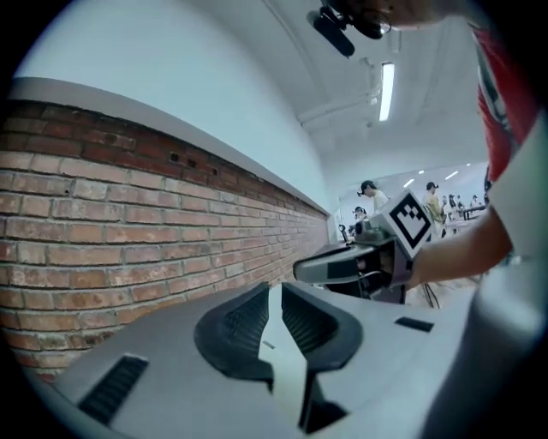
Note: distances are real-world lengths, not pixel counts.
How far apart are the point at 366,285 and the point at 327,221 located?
319.4 centimetres

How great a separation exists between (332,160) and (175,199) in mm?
3545

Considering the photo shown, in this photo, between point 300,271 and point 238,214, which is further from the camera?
point 238,214

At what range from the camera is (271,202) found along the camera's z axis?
969mm

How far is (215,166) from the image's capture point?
1.883 ft

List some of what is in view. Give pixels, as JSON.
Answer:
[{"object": "brick wall", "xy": [104, 231]}]

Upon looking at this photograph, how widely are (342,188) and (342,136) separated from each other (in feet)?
4.140

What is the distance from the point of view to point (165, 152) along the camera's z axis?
1.224 feet

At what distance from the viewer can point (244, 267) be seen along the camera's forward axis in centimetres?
64.3

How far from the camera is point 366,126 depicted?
6.613 feet

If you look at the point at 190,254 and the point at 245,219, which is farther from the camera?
the point at 245,219

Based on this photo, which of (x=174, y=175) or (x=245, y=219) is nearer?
(x=174, y=175)

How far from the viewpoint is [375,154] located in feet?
8.236

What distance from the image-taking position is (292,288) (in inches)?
3.67

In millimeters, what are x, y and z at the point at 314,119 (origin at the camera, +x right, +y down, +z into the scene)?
(670, -1653, 1747)

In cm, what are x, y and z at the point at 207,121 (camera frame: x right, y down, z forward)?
(-24.9, -37.7, 38.8)

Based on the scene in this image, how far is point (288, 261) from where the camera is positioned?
1068mm

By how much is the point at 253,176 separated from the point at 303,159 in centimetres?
98.3
